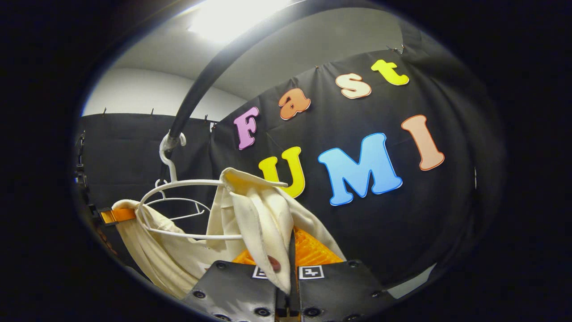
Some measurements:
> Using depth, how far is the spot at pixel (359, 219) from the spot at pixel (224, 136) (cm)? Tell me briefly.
Around 113 cm, point to point.
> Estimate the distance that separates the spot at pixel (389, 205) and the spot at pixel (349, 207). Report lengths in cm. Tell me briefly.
I'd say 20 cm.
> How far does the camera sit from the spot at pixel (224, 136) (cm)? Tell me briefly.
107 cm, roughly.
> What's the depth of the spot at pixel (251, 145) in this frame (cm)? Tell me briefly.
92 cm.
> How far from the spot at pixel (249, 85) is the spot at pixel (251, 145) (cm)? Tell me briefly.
Straight line: 170 cm.
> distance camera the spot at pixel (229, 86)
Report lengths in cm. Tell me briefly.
185 cm.
